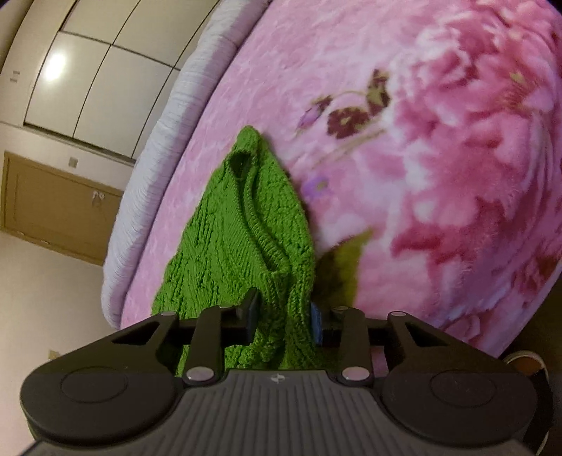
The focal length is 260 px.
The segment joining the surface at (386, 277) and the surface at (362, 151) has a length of 8.0 centimetres.
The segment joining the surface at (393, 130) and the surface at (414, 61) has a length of 5.9 centimetres.
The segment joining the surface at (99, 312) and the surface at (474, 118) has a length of 258.7 centimetres.
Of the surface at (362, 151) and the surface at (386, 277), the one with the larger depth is the surface at (362, 151).
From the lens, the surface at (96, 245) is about 219.0 centimetres away.
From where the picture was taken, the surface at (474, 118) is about 9.4 centimetres away.
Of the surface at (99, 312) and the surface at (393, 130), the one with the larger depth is the surface at (99, 312).
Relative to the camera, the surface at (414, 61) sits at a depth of 12.7 centimetres.
